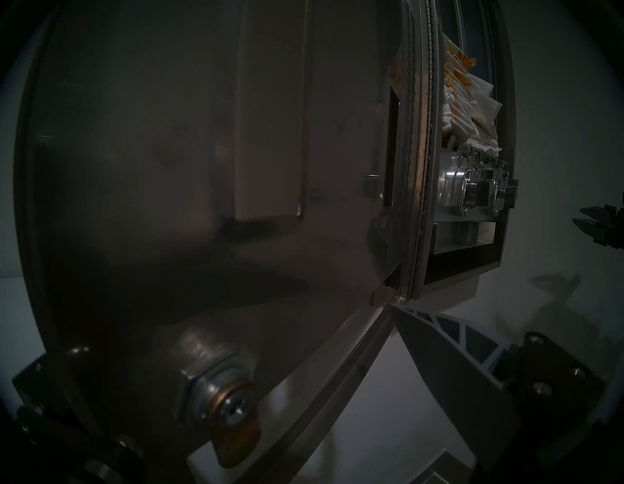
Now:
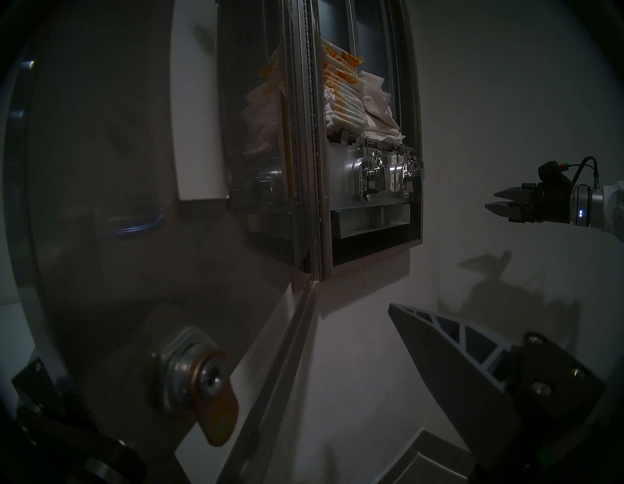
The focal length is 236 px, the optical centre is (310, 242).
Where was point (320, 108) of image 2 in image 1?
[439, 107]
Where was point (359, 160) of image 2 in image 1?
[461, 169]
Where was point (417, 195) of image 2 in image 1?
[503, 214]
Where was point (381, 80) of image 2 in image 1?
[490, 87]
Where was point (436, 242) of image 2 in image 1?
[503, 263]
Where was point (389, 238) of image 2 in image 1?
[474, 258]
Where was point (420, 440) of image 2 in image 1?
[440, 461]
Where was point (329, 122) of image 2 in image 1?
[446, 124]
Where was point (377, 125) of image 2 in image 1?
[480, 133]
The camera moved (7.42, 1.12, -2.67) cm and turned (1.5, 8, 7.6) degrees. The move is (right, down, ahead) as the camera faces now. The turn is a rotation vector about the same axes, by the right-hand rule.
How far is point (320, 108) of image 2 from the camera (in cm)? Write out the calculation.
Match in image 1: (439, 107)
Lens distortion: too large to triangulate
Depth ≈ 28.8 cm
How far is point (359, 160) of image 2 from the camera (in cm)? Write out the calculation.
Match in image 1: (461, 169)
Lens distortion: too large to triangulate
Depth ≈ 36.2 cm
